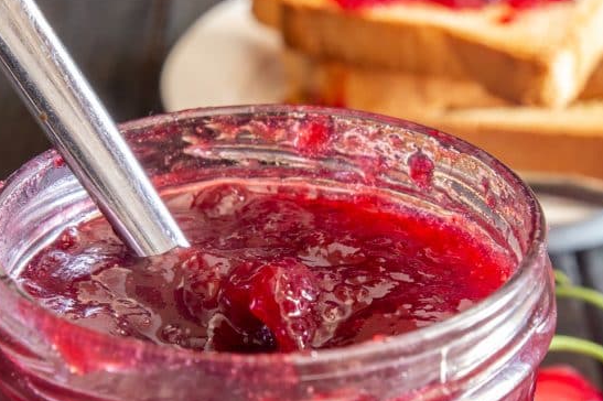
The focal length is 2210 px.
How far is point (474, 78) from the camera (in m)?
0.544
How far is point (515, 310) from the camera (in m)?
0.292
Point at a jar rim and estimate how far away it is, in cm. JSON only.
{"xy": [293, 357], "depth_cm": 27.4}
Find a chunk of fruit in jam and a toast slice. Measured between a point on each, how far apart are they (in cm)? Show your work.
Chunk of fruit in jam: pixel (267, 307), depth ≈ 29.2 cm
Toast slice: pixel (506, 123), depth ≈ 52.0 cm
Gap in the image plane ≈ 7.1 cm
Depth gap = 52.0 - 29.2 = 22.8 cm
Total distance = √(gap in the image plane² + depth gap²) = √(7.1² + 22.8²) = 23.9 cm
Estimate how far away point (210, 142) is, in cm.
33.6
